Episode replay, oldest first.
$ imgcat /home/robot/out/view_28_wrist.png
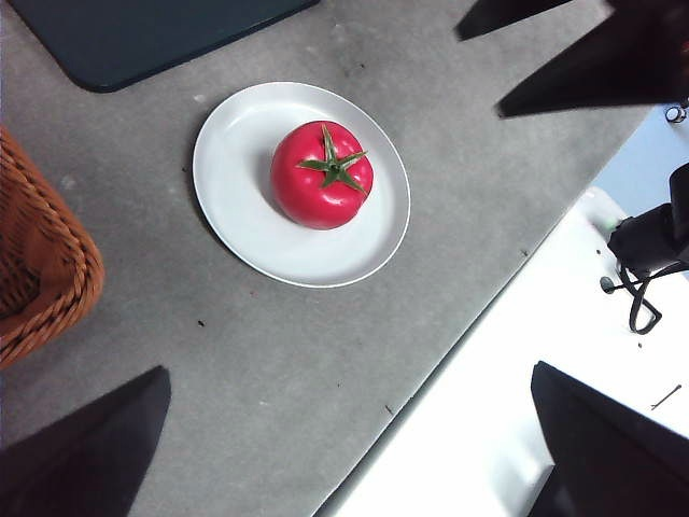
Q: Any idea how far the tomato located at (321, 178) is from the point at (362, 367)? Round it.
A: 15 centimetres
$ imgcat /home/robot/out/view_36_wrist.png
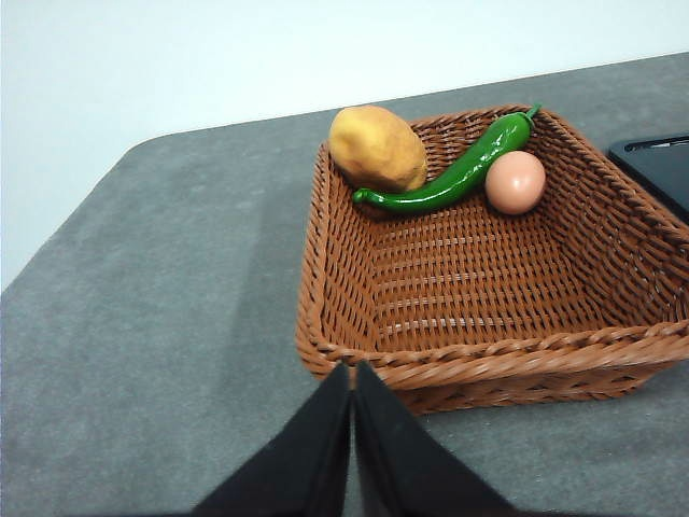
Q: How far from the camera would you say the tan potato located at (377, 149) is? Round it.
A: 35 centimetres
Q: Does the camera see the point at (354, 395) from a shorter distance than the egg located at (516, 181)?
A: yes
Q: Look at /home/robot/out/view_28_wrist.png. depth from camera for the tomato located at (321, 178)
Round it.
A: 37 centimetres
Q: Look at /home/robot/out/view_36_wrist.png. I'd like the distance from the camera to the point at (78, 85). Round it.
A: 66 centimetres
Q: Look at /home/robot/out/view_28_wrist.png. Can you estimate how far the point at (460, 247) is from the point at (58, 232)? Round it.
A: 33 centimetres
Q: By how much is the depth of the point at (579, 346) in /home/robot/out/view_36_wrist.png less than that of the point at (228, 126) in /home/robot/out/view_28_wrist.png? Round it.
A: 21 centimetres
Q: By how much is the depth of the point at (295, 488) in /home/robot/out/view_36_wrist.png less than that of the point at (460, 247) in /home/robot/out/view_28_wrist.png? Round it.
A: 40 centimetres
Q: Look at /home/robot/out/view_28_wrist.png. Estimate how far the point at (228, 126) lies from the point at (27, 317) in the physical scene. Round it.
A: 21 centimetres
